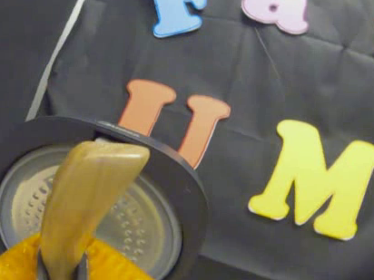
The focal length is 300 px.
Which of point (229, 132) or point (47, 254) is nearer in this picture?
point (47, 254)

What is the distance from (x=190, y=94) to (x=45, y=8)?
0.60m

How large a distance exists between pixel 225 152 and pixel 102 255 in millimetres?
725

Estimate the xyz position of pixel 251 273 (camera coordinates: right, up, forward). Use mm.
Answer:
(214, -397, 717)

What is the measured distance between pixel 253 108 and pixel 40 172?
0.73m

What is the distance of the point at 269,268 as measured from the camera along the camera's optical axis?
71.5 centimetres

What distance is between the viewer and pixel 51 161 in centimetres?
20.8

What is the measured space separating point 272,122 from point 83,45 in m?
0.70

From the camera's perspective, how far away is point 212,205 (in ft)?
2.59

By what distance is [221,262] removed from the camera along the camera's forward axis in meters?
0.74

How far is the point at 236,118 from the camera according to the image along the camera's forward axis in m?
0.85

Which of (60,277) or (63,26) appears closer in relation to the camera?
(60,277)

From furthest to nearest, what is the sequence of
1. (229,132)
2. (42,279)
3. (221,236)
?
(229,132) → (221,236) → (42,279)

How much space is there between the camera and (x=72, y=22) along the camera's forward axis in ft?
3.12

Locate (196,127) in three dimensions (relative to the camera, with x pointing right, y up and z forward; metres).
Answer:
(0.028, 0.040, 0.851)

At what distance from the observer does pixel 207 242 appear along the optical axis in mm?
761

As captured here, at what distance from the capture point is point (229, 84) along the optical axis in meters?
0.87
